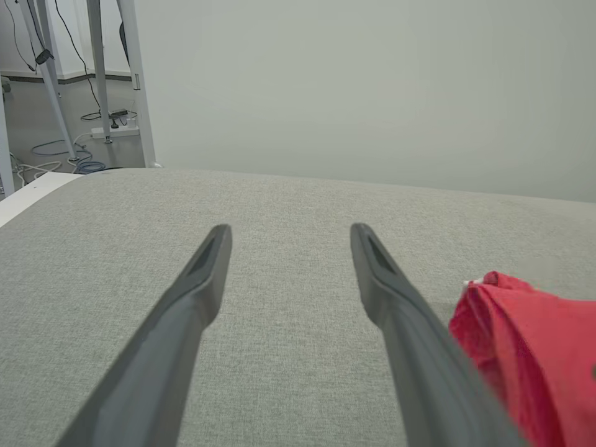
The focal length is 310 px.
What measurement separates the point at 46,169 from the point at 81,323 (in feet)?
4.52

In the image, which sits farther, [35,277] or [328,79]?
[328,79]

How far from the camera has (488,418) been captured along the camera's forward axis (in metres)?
0.06

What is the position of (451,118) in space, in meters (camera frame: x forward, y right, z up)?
(0.671, 0.336, 0.231)

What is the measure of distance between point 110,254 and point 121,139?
1.55 metres

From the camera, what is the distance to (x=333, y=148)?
721mm

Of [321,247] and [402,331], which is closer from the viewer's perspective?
[402,331]

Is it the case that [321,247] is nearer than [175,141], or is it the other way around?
[321,247]

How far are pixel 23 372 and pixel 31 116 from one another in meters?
2.31

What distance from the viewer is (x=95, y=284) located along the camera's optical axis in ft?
0.87

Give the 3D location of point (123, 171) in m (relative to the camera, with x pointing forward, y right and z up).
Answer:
(0.483, -0.290, 0.088)

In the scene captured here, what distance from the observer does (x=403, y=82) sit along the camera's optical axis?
0.64 meters

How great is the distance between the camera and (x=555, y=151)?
2.294 feet

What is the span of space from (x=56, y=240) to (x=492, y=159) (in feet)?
2.75

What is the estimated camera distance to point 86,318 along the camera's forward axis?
0.777 feet

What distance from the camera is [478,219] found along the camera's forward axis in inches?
16.78

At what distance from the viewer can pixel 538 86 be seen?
62.6 centimetres

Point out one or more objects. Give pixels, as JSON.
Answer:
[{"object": "garment", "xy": [539, 348]}]
